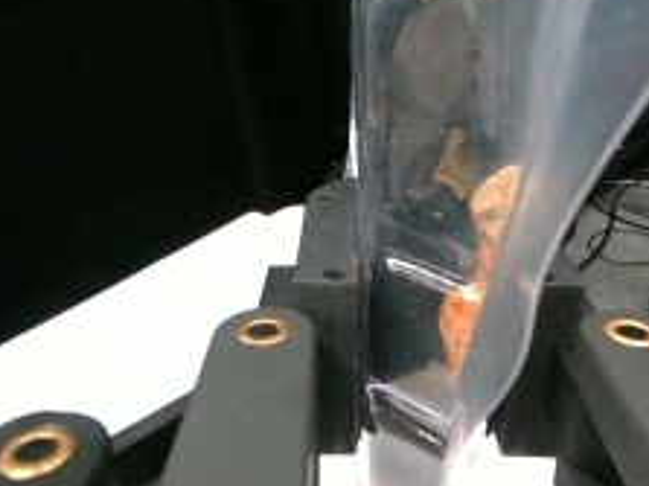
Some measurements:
Query: Does this frame include the bag? True or false?
Result: true
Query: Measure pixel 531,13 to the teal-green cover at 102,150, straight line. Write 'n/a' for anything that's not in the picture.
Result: n/a
